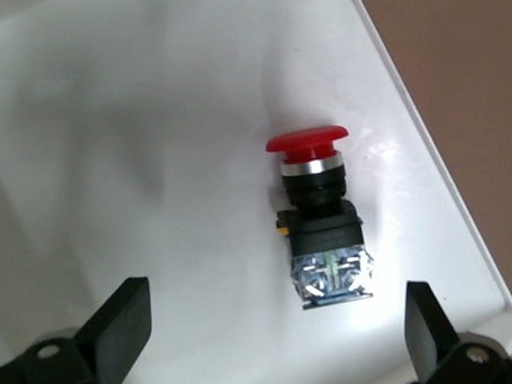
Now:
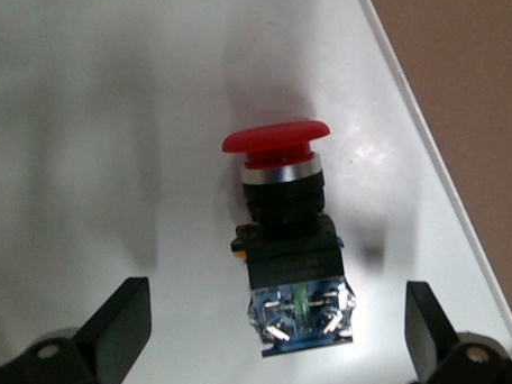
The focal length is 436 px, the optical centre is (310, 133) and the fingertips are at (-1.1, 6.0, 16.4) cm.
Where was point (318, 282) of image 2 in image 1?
[344, 250]
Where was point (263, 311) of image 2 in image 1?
[302, 274]
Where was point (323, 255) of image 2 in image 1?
[347, 229]
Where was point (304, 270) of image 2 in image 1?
[333, 241]
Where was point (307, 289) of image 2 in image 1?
[335, 255]
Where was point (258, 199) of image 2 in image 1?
[295, 187]
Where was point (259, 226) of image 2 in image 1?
[297, 209]
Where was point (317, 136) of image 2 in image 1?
[338, 137]
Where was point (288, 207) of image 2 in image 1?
[318, 192]
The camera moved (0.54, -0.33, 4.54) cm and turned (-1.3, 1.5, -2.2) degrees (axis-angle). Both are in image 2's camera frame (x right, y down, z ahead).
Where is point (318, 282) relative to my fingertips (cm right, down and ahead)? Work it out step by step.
Same point in image 1: (344, 250)
Lens distortion: small
Without the rotation = (344, 250) rotated by (1.3, -1.5, 2.2) degrees = (328, 240)
Shift in y = 240 − 282 = -42 px
Pixels from centre = 240 − 133 = 107 px
Depth = (focal length × move down − pixels from centre × move ahead) / shift = (436 × (-0.33) − 107 × 4.54) / (-42) = (-143.88 − 485.78) / (-42) = -629.66 / (-42) = 15.0 cm
Right of the camera = (x − centre x) × depth / focal length = (318 − 310) × 15.0 / 436 = 0.3 cm
Down from the camera = (y − centre y) × depth / focal length = (282 − 133) × 15.0 / 436 = 5.1 cm
Offset = (right, down, depth) − fingertips = (0.3, 5.1, 15.0) − (-1.1, 6.0, 16.4) = (1.4, -0.9, -1.4) cm
Between the fingers? yes
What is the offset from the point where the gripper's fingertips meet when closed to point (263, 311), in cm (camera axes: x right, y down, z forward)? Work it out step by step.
Same point in image 1: (302, 274)
Lens distortion: small
Without the rotation = (302, 274) rotated by (1.3, -1.5, 2.2) degrees = (285, 263)
Shift in y = 263 − 311 = -48 px
Pixels from centre = 263 − 133 = 130 px
Depth = (focal length × move down − pixels from centre × move ahead) / shift = (436 × (-0.33) − 130 × 4.54) / (-48) = (-143.88 − 590.2) / (-48) = -734.08 / (-48) = 15.3 cm
Right of the camera = (x − centre x) × depth / focal length = (263 − 310) × 15.3 / 436 = -1.6 cm
Down from the camera = (y − centre y) × depth / focal length = (311 − 133) × 15.3 / 436 = 6.2 cm
Offset = (right, down, depth) − fingertips = (-1.6, 6.2, 15.3) − (-1.1, 6.0, 16.4) = (-0.5, 0.2, -1.1) cm
Between the fingers? yes
